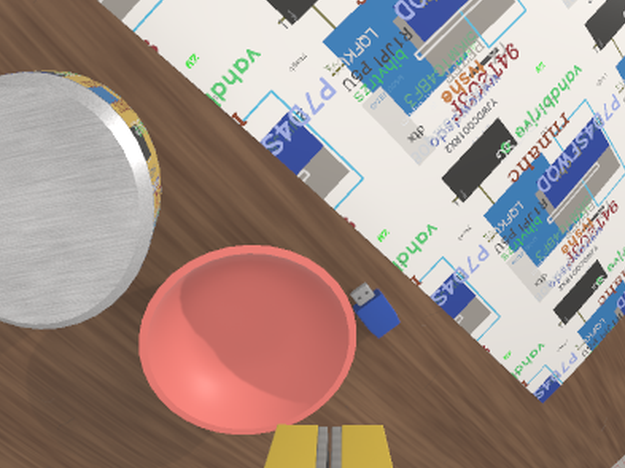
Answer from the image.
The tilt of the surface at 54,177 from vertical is 90 degrees.
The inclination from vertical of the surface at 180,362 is 41 degrees.
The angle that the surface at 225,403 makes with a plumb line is 33 degrees.
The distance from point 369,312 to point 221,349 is 63 mm.
